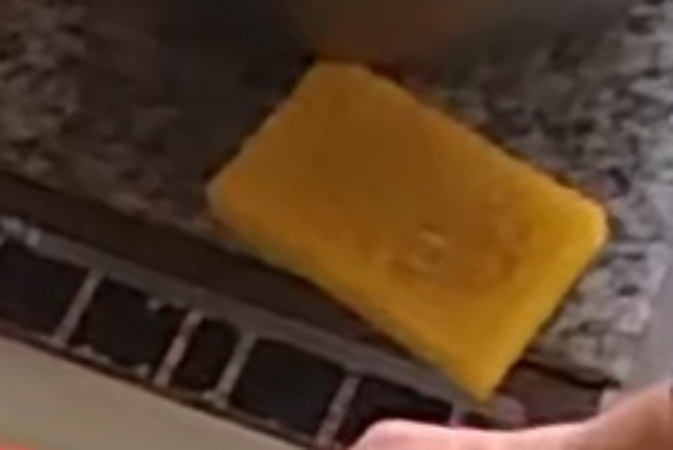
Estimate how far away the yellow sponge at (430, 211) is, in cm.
74.9
